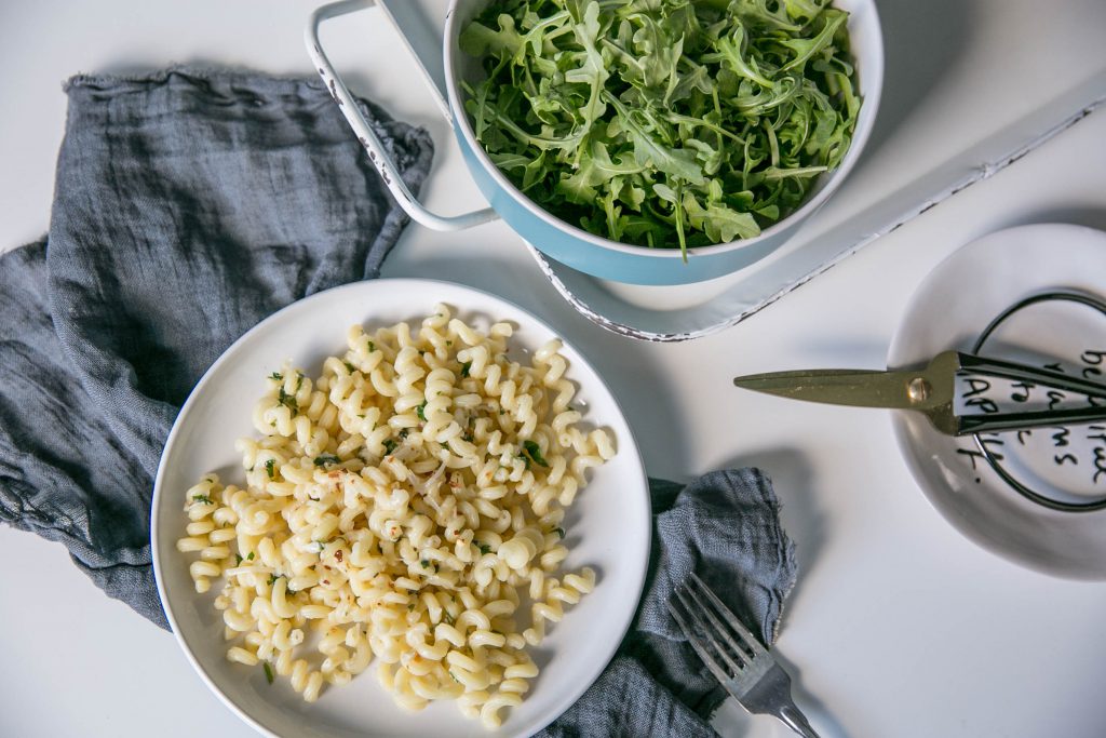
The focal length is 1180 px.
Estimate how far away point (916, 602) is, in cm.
58.9
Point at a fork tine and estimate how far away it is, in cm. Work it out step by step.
Position in the image: (709, 631)
Endpoints: (676, 588), (740, 673)
Size in pixels = sqrt((740 - 676)^2 + (673 - 588)^2) = 106 px
Actual size: about 5.1 cm
Distance = focal length * actual size / size in pixels = 1180 * 5.1 / 106 = 56.8 cm
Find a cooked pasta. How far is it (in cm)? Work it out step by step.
Position in the image: (403, 518)
Endpoints: (233, 660), (565, 378)
Size in pixels = sqrt((565 - 233)^2 + (660 - 378)^2) = 436 px
Actual size: about 20.8 cm
Distance = focal length * actual size / size in pixels = 1180 * 20.8 / 436 = 56.3 cm
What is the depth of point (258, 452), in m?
0.567
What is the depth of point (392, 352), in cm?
58.3
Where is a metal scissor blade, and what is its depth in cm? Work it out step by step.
Position in the image: (862, 385)
Endpoints: (733, 383), (953, 383)
Size in pixels = 953 - 733 = 220 px
Actual size: about 10.3 cm
Distance = focal length * actual size / size in pixels = 1180 * 10.3 / 220 = 55.2 cm
